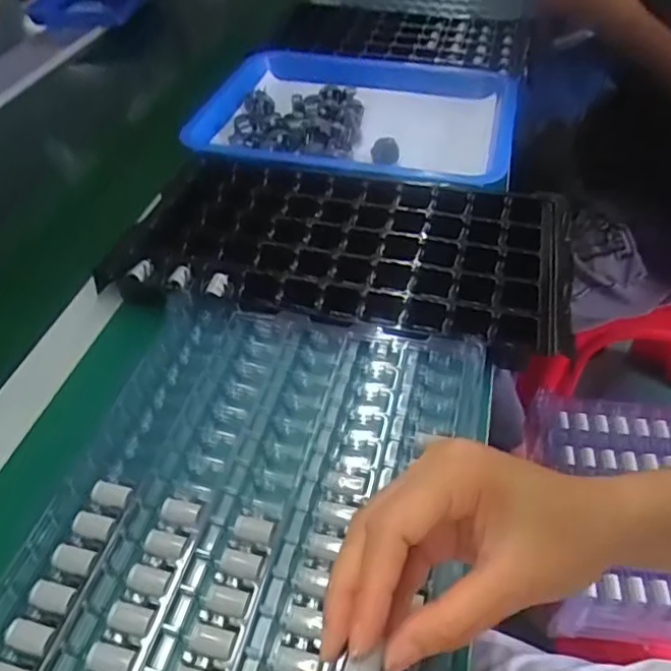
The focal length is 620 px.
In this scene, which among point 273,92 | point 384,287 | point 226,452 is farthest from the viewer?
point 273,92

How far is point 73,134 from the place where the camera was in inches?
63.20

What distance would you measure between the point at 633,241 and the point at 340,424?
530mm

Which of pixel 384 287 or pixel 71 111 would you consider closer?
pixel 384 287

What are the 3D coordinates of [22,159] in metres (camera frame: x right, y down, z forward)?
(-0.793, -0.448, 1.562)

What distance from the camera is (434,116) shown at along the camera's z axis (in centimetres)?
83.4

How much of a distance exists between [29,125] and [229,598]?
1523 mm

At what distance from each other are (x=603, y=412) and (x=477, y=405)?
291 millimetres

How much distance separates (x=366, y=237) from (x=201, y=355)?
17.8cm

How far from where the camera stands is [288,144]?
0.640 m

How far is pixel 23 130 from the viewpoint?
1502 millimetres

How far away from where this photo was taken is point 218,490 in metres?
0.356

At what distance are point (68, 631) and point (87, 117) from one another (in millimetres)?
1553

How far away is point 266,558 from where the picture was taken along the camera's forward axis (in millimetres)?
327

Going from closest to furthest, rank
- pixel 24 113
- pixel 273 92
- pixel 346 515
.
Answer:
pixel 346 515 → pixel 273 92 → pixel 24 113

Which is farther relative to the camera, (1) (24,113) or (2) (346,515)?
(1) (24,113)

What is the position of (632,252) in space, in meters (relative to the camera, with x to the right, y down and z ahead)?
(0.364, -0.101, 0.753)

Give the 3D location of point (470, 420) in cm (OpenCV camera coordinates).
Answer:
(9.5, 6.0, 43.5)

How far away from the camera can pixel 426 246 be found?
51.4 cm

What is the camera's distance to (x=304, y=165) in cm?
59.0

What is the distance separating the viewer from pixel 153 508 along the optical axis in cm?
35.0

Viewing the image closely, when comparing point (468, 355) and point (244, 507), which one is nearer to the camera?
point (244, 507)

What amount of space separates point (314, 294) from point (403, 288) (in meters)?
0.069
